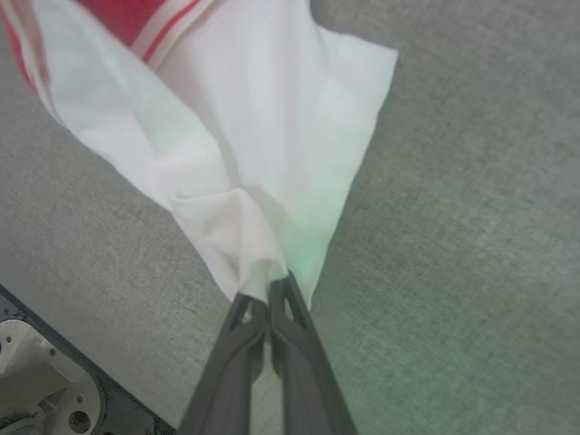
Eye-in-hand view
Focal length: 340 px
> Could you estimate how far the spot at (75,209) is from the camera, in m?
The depth is 0.131 m.
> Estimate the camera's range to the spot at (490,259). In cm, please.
It's about 11.1 cm away.
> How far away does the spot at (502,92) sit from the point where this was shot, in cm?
It's about 10.9 cm away.
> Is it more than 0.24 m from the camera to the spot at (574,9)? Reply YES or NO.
NO
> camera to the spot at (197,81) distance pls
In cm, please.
I'd say 11.5 cm.
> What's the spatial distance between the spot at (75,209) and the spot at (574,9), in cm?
Just about 18.9 cm.
